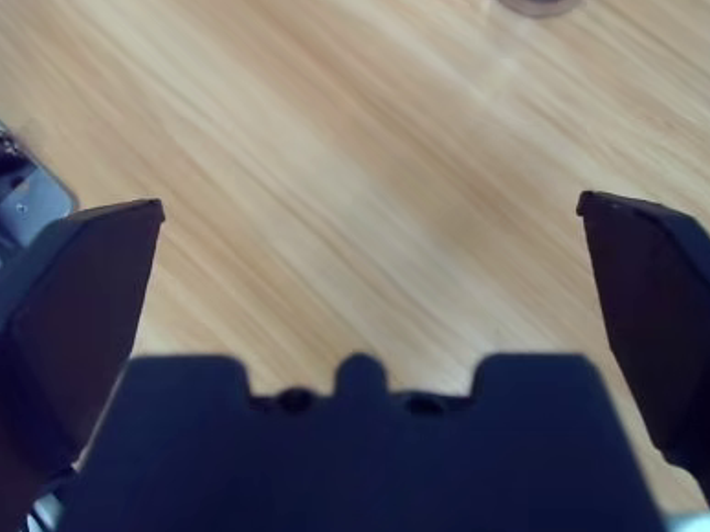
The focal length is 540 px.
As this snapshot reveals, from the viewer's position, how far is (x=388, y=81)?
1.124 feet

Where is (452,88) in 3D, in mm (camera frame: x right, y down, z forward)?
(62, -112, 337)

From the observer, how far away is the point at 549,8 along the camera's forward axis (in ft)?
1.067

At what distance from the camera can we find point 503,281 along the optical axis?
320 millimetres

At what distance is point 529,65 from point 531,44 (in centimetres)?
1.4

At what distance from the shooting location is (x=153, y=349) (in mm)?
338

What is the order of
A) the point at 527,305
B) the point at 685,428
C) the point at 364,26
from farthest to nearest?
the point at 364,26 > the point at 527,305 > the point at 685,428

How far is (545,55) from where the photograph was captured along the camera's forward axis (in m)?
0.333

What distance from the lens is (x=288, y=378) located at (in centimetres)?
32.6

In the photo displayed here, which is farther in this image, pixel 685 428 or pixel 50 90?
pixel 50 90

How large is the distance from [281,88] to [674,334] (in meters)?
0.309

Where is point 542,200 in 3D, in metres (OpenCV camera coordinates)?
(0.112, -0.039, 0.323)

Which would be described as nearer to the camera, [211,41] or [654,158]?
[654,158]

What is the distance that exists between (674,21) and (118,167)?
1.200 ft

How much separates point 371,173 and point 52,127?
217mm

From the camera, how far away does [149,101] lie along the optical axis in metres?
0.358

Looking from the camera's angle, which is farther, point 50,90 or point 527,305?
point 50,90

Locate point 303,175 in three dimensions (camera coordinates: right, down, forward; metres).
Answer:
(-0.032, -0.057, 0.341)

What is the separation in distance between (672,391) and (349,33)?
1.050 feet

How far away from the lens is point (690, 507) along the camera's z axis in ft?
0.919

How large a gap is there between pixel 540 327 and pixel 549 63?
16.4cm

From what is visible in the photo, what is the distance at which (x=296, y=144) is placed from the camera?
13.54 inches

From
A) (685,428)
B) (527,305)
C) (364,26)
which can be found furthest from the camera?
(364,26)
